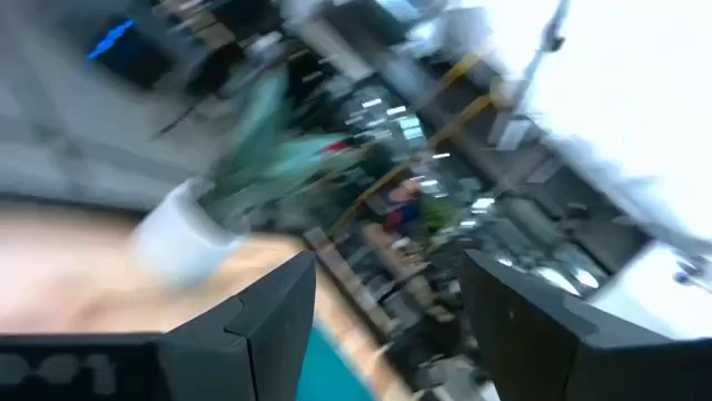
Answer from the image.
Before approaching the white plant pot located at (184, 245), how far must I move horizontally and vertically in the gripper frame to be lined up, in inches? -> 7.6 to the left / 4.5 down
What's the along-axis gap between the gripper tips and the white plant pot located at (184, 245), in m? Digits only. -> 0.241
